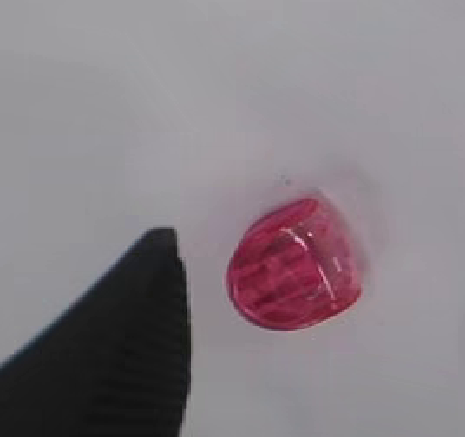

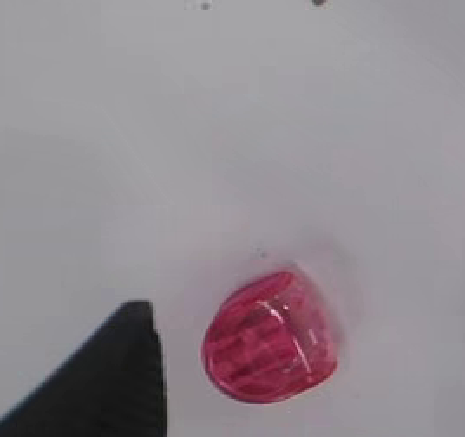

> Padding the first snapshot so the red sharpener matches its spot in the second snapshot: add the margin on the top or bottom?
top
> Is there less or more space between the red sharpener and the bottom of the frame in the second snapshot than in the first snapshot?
less
